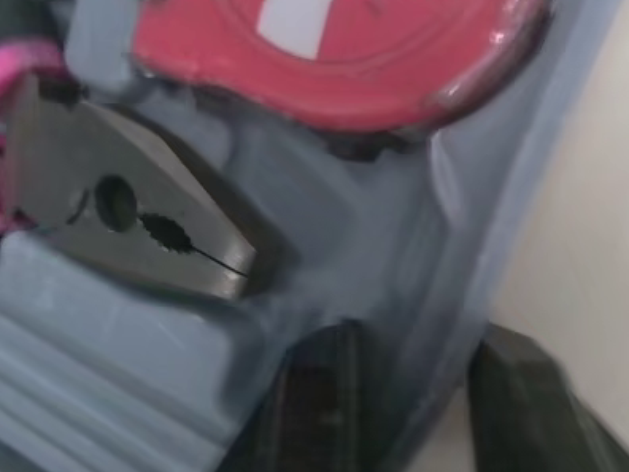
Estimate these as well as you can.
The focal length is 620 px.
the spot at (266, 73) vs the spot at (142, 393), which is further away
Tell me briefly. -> My answer is the spot at (142, 393).
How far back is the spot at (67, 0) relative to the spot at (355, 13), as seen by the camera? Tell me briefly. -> The spot at (67, 0) is 3.5 cm farther back.
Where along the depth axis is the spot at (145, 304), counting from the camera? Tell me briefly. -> Estimated at 10.1 cm.
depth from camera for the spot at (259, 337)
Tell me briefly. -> The camera is 10.1 cm from the spot at (259, 337).
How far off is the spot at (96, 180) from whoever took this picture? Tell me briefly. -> Approximately 10.3 cm.
